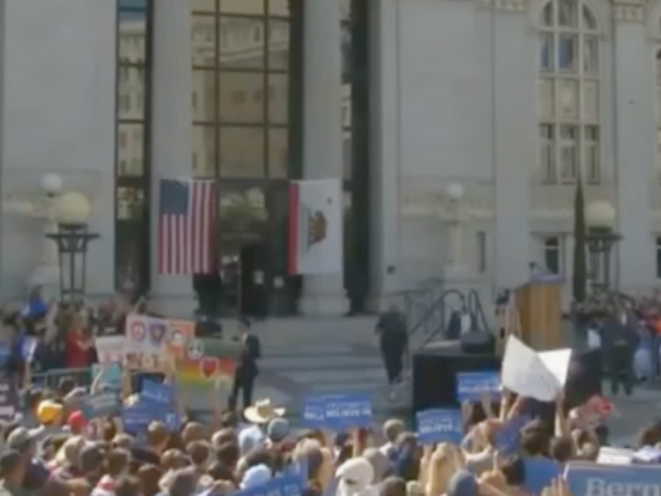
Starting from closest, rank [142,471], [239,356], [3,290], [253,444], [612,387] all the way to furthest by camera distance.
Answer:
1. [142,471]
2. [253,444]
3. [239,356]
4. [612,387]
5. [3,290]

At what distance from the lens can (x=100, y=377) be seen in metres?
16.4

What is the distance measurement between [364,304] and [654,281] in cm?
969

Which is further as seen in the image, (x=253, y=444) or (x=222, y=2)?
(x=222, y=2)

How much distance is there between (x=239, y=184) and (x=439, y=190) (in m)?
5.29

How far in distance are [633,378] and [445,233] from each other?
377 inches

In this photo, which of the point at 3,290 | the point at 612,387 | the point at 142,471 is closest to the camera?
the point at 142,471

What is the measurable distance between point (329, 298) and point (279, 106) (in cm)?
557

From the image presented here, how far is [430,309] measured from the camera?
34.0 metres

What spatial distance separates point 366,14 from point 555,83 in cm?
651

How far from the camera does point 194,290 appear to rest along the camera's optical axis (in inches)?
1363

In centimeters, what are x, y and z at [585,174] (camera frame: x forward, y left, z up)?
(3996, -746, 213)

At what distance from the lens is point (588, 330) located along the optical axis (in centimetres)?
2896

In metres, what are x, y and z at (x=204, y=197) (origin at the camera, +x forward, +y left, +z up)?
(31.76, 2.94, 1.17)

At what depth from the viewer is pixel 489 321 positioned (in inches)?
1401

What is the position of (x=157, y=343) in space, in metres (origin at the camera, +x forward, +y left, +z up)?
(17.21, 2.17, -1.20)

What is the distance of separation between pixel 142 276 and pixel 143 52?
18.9 ft

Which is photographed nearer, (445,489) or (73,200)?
(445,489)

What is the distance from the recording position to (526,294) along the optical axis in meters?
25.5

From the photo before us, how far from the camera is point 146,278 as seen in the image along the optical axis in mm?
34675

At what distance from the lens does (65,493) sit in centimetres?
708

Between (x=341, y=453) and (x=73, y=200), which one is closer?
(x=341, y=453)

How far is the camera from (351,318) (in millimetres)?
34352
